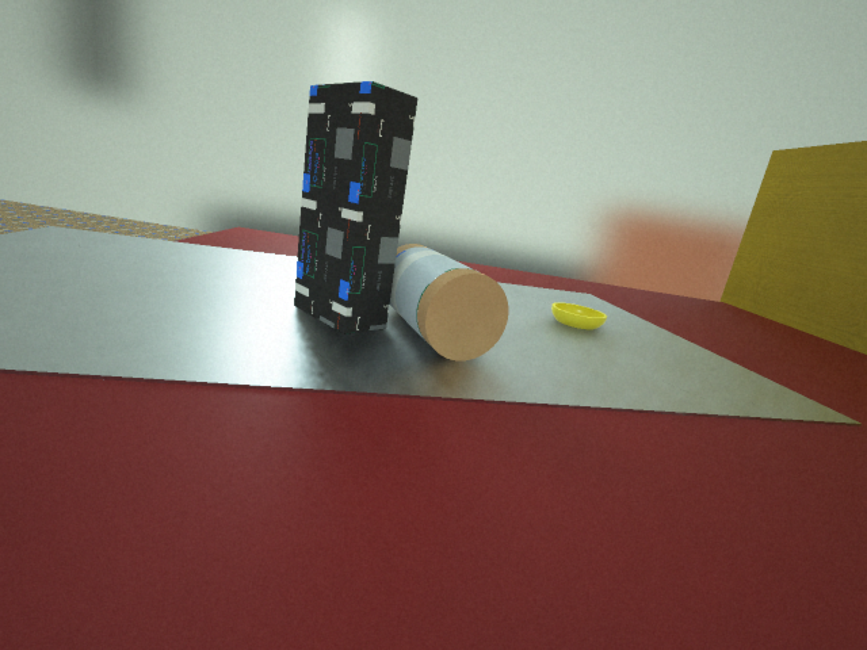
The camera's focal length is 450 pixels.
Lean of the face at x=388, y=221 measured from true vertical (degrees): 0°
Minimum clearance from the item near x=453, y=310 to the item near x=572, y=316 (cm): 12 centimeters
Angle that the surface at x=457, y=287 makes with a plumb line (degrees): 0°
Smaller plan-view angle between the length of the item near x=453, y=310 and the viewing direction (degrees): 24°
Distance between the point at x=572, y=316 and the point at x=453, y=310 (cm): 19 centimeters
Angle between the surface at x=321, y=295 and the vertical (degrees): 0°
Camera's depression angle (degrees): 16°
